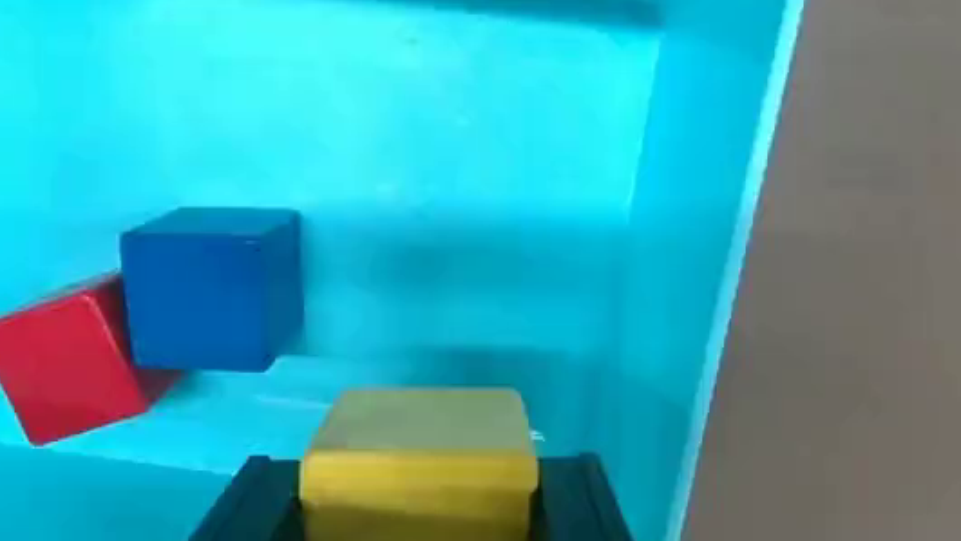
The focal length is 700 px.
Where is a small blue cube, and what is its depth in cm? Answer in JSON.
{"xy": [212, 275], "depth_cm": 23.4}
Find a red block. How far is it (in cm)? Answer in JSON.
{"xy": [58, 351], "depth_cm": 24.3}
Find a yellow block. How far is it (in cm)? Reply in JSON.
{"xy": [420, 478], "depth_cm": 12.7}
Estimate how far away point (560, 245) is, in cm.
28.0
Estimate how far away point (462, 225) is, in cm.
28.0
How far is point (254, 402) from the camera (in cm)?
30.2
